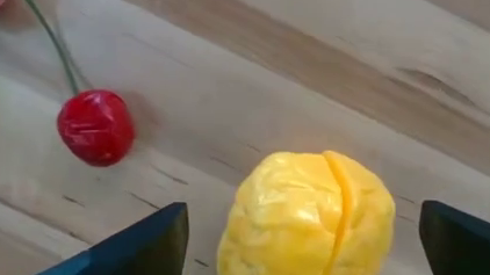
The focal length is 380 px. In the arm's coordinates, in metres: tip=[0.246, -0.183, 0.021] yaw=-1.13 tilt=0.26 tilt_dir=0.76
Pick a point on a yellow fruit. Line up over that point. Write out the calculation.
Yellow fruit: pixel (308, 238)
Going straight down, the gripper lands at: (308, 218)
Gap right in the image ≈ 0.000 m
Gap up in the image ≈ 0.001 m
Image right, in the arm's axes = (cos(yaw), sin(yaw)) = (cos(-1.13), sin(-1.13)) = (0.427, -0.904)
Image up, in the arm's axes = (-sin(yaw), cos(yaw)) = (0.904, 0.427)
Move = gap right * image right + gap up * image up = 0.000 * (0.427, -0.904) + 0.001 * (0.904, 0.427) = (0.001, 0.000) m
New position = tip + move = (0.246, -0.183) + (0.001, 0.000) = (0.247, -0.183) m
Length of the move = sqrt(0.001^2 + 0.000^2) = 0.001 m
Lined up before moving (within 0.02 m)? 0.001 < 0.02, so yes
